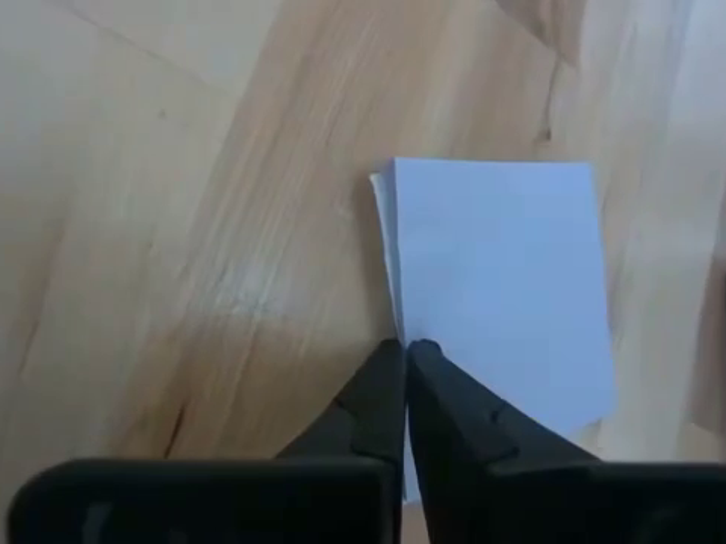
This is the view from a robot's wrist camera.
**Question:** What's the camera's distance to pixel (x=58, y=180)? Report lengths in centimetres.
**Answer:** Approximately 6.5 centimetres.

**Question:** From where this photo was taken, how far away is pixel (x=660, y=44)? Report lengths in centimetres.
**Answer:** 12.7 centimetres or so.

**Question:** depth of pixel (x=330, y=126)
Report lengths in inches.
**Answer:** Maybe 3.4 inches.

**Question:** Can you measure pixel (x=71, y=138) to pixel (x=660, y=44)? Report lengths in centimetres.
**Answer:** I'd say 13.8 centimetres.

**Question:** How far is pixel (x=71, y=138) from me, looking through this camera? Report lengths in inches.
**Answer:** I'd estimate 2.6 inches.

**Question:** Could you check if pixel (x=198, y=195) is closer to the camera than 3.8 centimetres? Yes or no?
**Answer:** no

